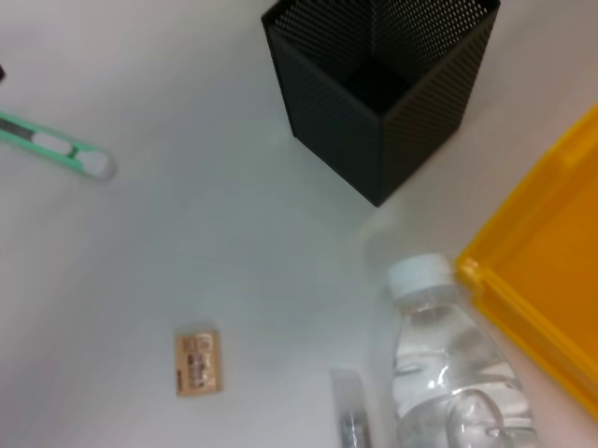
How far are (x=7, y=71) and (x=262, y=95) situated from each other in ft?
0.57

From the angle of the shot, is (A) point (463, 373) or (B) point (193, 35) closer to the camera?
(A) point (463, 373)

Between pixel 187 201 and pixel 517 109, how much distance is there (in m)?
0.20

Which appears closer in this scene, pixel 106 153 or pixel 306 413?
pixel 306 413

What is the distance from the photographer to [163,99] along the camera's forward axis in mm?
362

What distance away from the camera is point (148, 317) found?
1.041ft

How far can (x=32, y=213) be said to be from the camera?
34.5 cm

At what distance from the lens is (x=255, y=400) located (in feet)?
0.98

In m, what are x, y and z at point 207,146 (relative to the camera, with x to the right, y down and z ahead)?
(-0.060, -0.049, 0.348)

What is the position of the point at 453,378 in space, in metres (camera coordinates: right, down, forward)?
(0.069, 0.071, 0.264)

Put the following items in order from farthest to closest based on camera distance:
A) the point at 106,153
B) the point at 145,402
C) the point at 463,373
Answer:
the point at 106,153 → the point at 145,402 → the point at 463,373

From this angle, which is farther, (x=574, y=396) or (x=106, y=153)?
(x=106, y=153)

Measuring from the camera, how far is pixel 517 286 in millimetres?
302

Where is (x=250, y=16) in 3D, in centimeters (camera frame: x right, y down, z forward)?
(-3.6, -13.9, 37.6)

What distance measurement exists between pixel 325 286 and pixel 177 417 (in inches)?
4.11

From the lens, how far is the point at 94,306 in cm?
32.2

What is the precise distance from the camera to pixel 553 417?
281mm

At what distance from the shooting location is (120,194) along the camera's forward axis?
0.34 meters

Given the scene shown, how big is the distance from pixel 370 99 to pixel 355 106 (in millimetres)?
107

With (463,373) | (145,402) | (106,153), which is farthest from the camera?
(106,153)

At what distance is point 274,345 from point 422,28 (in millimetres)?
182

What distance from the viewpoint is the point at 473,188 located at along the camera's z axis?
323 millimetres

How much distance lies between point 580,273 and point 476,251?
111 millimetres
